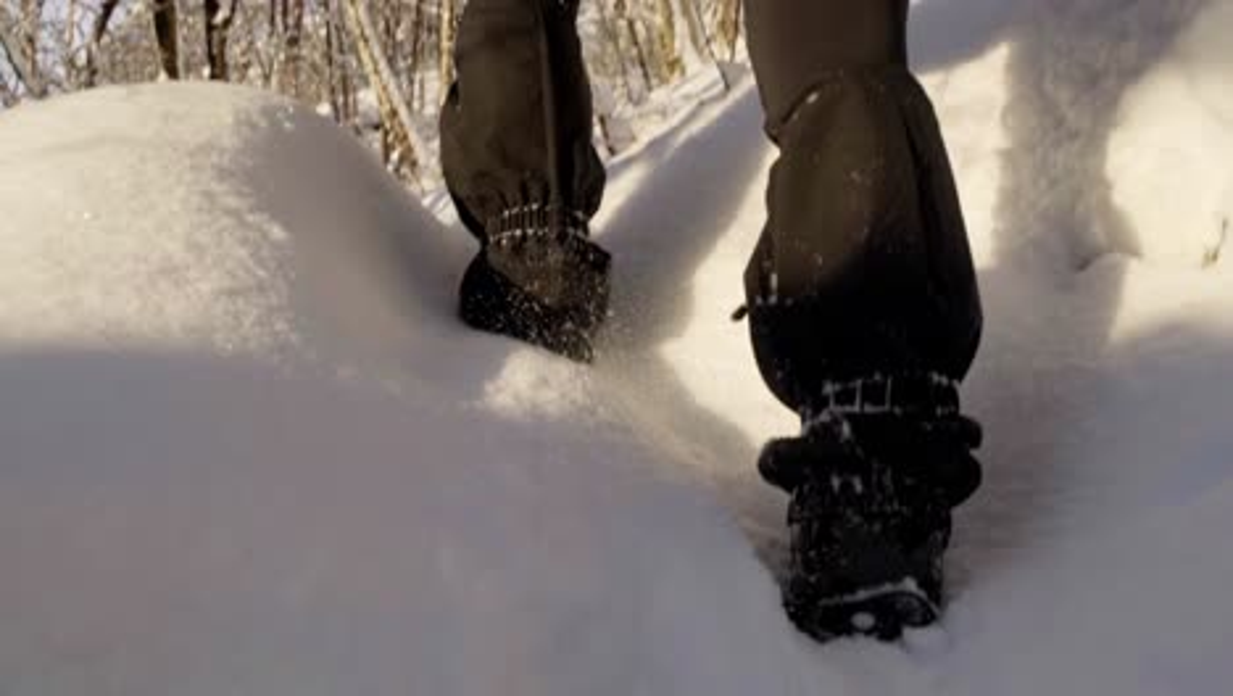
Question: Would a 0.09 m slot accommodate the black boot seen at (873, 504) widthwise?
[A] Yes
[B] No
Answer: [B]

